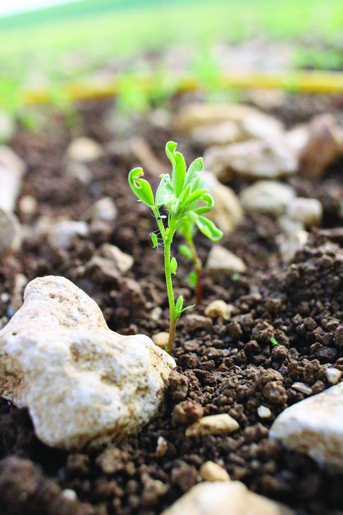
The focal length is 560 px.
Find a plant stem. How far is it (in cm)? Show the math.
Position in the image: (197, 270)
Opposite edges: (191, 234), (200, 305)
Span in pixels = sqrt((200 - 191)^2 + (305 - 234)^2) = 72 px
True span ≈ 3.2 cm
Depth = focal length * true span / span in pixels = 560 * 3.2 / 72 = 24.9 cm
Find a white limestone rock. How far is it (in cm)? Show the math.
Position in the image: (250, 161)
Opposite edges: (204, 159), (296, 161)
Span in pixels = sqrt((296 - 204)^2 + (161 - 159)^2) = 92 px
True span ≈ 5.5 cm
Depth = focal length * true span / span in pixels = 560 * 5.5 / 92 = 33.5 cm
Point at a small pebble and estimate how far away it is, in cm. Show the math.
Position in the image: (213, 425)
Opposite edges: (185, 430), (237, 422)
Span in pixels = sqrt((237 - 185)^2 + (430 - 422)^2) = 53 px
True span ≈ 1.8 cm
Depth = focal length * true span / span in pixels = 560 * 1.8 / 53 = 19.0 cm
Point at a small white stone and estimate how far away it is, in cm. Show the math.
Position in the image: (267, 197)
Opposite edges: (240, 199), (295, 196)
Span in pixels = sqrt((295 - 240)^2 + (199 - 196)^2) = 55 px
True span ≈ 3.1 cm
Depth = focal length * true span / span in pixels = 560 * 3.1 / 55 = 31.6 cm
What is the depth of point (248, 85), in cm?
45.7
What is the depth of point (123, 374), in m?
0.19
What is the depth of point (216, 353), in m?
0.22
